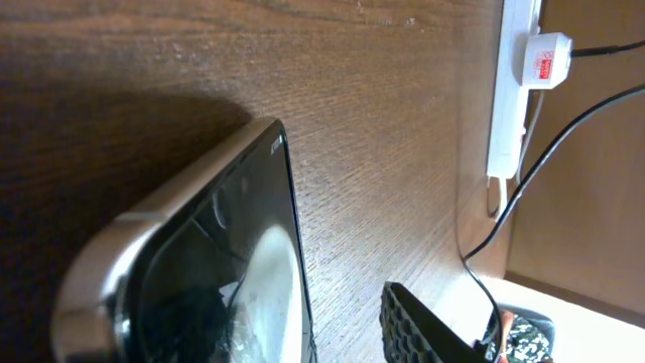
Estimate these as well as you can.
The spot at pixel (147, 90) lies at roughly 7 cm from the camera.
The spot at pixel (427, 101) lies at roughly 20 cm from the camera.
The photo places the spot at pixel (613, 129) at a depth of 61 cm.
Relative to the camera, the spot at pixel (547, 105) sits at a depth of 66 cm.
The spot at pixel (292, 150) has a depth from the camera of 11 cm.
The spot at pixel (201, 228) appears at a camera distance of 6 cm.
